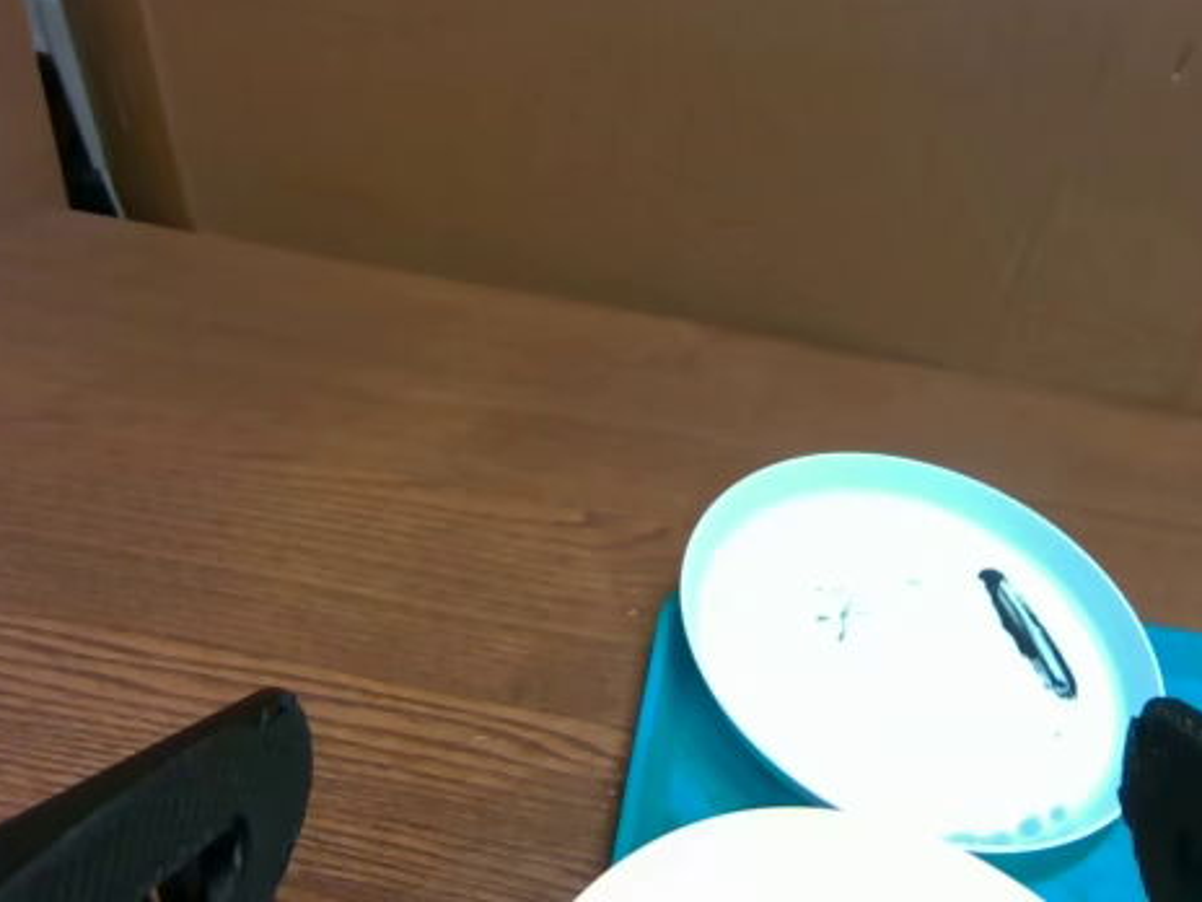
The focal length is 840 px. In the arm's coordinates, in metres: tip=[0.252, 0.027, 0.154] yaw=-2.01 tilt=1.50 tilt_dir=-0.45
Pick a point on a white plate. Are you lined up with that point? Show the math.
White plate: at (884, 695)
Where the gripper would land if lowered straight down: below the image
Error right in the image ~ 0.089 m
Error up in the image ~ 0.161 m
Image right, in the arm's axes = (cos(yaw), sin(yaw)) = (cos(-2.01), sin(-2.01)) = (-0.425, -0.905)
Image up, in the arm's axes = (-sin(yaw), cos(yaw)) = (0.905, -0.425)
Move = error right * image right + error up * image up = 0.089 * (-0.425, -0.905) + 0.161 * (0.905, -0.425) = (0.108, -0.149) m
New position = tip + move = (0.252, 0.027) + (0.108, -0.149) = (0.360, -0.122) m
Length of the move = sqrt(0.108**2 + (-0.149)**2) = 0.184 m
Lined up (within 0.02 m)? 0.184 >= 0.02, so no
